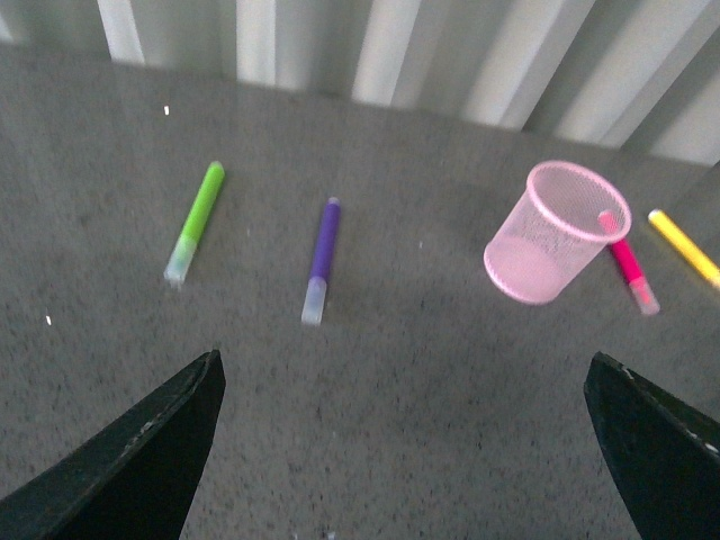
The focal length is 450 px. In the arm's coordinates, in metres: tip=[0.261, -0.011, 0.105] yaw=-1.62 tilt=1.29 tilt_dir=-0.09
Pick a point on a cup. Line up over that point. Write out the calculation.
Cup: at (554, 233)
Spot straight below the gripper: below the picture
Offset right in the picture ≈ 0.165 m
Offset up in the picture ≈ 0.211 m
Picture right, in the arm's axes = (cos(yaw), sin(yaw)) = (cos(-1.62), sin(-1.62)) = (-0.049, -0.999)
Picture up, in the arm's axes = (-sin(yaw), cos(yaw)) = (0.999, -0.049)
Move = offset right × picture right + offset up × picture up = 0.165 × (-0.049, -0.999) + 0.211 × (0.999, -0.049) = (0.203, -0.175) m
Target = tip + move = (0.261, -0.011) + (0.203, -0.175) = (0.464, -0.186) m
Distance to move = √(0.203² + (-0.175)²) = 0.268 m
Lined up before the move (within 0.02 m)? 0.268 ≥ 0.02, so no
